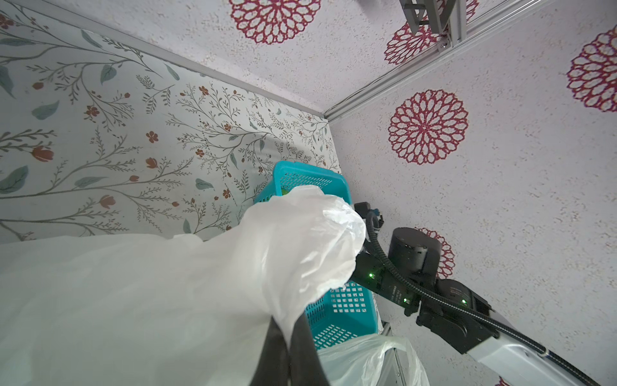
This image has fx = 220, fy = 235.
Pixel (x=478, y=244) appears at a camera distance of 596 mm.
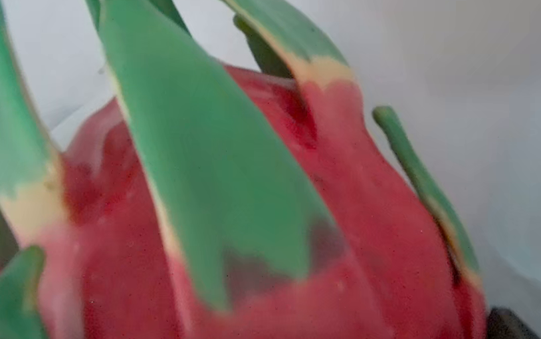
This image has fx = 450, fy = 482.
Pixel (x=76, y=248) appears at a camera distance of 71 mm.
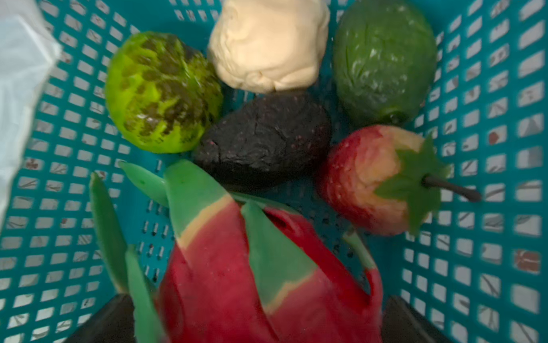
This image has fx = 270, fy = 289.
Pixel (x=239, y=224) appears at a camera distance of 117 mm.
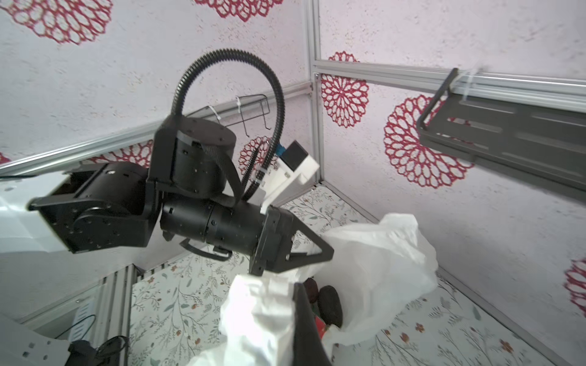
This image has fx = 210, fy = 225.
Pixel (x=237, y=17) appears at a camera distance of 534 mm.
